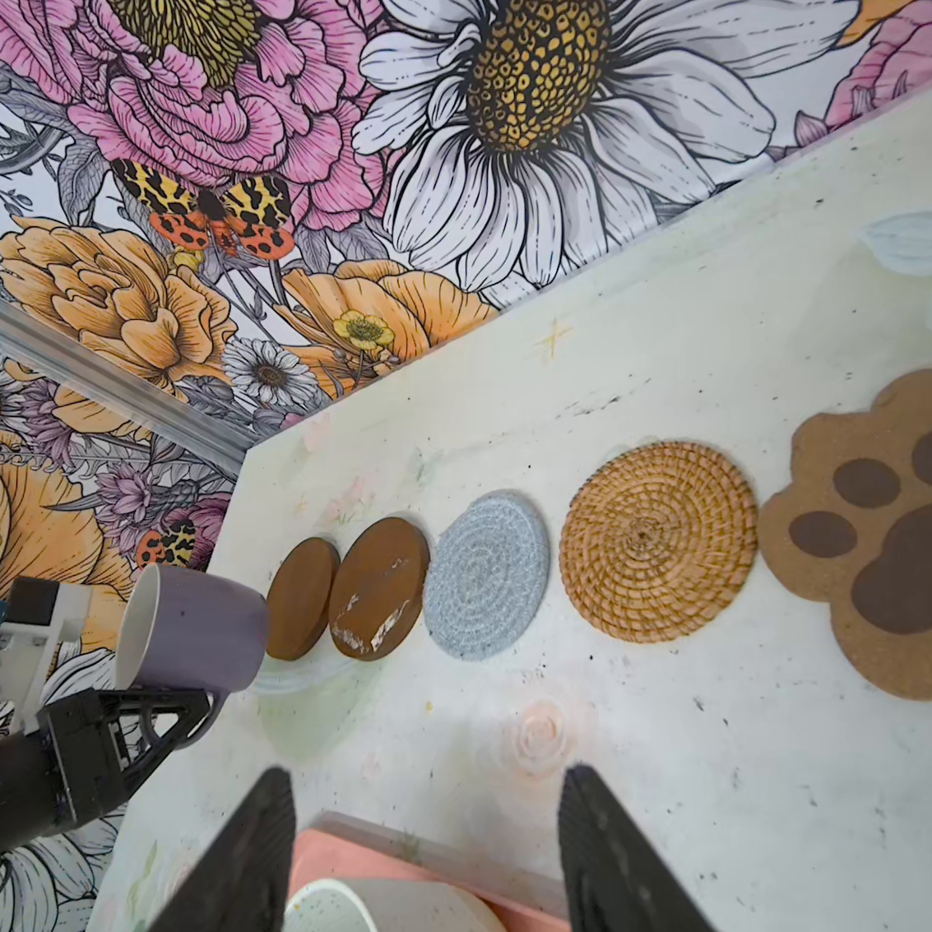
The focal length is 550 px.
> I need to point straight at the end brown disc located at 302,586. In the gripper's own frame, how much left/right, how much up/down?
10.9 centimetres to the left; 22.6 centimetres down
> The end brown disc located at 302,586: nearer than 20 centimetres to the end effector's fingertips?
no
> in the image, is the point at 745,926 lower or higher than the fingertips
lower
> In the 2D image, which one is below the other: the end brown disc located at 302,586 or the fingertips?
the fingertips
